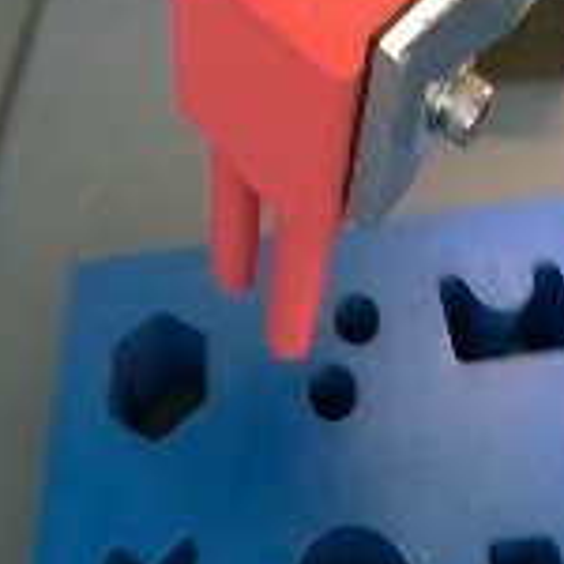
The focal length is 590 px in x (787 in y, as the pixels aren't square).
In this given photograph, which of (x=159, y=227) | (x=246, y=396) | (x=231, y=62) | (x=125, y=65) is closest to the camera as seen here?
(x=231, y=62)

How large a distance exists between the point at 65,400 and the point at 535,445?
0.175 m

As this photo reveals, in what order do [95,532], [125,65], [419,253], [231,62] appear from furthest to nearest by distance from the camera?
[125,65] → [419,253] → [95,532] → [231,62]

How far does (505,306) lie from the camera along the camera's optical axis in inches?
9.45

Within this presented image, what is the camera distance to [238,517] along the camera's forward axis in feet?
0.683

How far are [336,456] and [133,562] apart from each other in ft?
0.253

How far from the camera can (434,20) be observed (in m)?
0.100

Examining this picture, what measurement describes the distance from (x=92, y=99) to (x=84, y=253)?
0.329 feet

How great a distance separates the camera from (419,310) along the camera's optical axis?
0.241 meters

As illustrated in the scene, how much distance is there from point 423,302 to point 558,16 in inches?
7.34

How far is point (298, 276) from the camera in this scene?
0.169 metres

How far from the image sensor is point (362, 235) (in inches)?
10.17

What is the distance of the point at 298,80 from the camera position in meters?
0.115

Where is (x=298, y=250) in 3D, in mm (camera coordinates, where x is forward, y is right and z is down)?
(162, 5, -7)

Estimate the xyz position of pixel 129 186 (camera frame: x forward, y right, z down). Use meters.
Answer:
(0.347, -0.091, -0.043)

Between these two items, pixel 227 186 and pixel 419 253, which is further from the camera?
pixel 419 253

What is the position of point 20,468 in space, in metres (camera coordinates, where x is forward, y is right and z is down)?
(0.272, -0.122, 0.065)

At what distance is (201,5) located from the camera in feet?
0.409

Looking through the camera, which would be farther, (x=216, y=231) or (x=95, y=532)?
(x=95, y=532)

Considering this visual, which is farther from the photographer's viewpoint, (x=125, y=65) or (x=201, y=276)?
(x=125, y=65)

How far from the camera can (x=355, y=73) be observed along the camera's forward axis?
109 millimetres

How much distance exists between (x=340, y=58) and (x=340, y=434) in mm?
132

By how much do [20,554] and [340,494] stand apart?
0.145 metres
